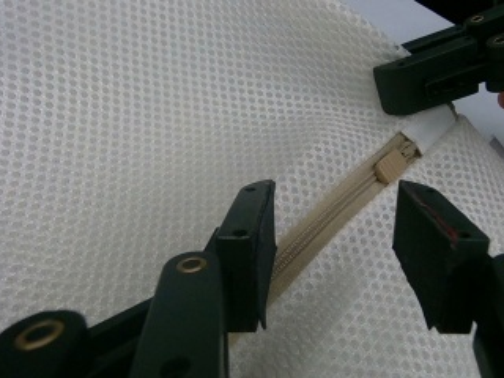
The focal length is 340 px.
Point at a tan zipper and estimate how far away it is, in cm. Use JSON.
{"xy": [339, 208], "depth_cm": 15.3}
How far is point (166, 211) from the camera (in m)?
0.150
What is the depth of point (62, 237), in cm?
13.6
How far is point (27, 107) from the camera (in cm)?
14.8
